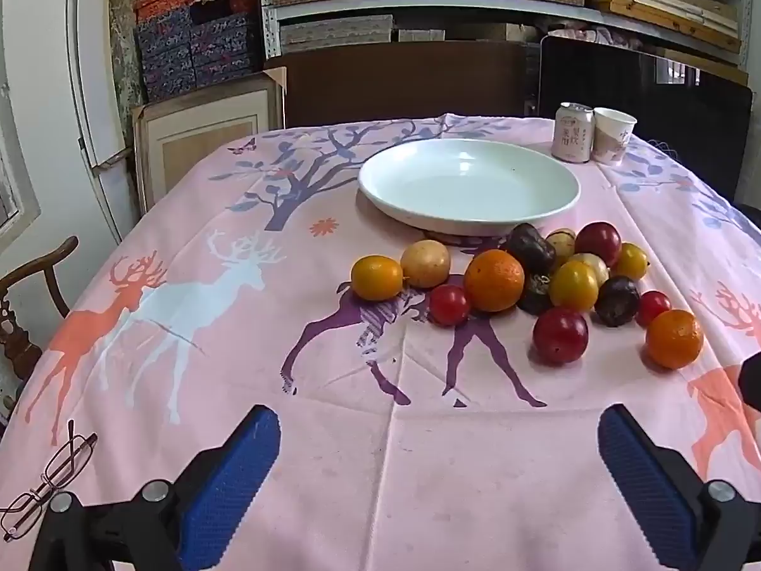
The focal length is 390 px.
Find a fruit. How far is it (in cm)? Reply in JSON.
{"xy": [494, 276], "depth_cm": 27.9}
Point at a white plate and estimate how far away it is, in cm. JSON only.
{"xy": [438, 185], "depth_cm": 46.9}
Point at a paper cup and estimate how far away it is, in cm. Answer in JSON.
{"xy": [614, 127], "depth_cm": 52.1}
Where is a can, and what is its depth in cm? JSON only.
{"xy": [575, 119], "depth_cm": 52.6}
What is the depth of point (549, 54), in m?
1.04
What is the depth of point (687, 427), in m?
0.21
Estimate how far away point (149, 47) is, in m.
0.96
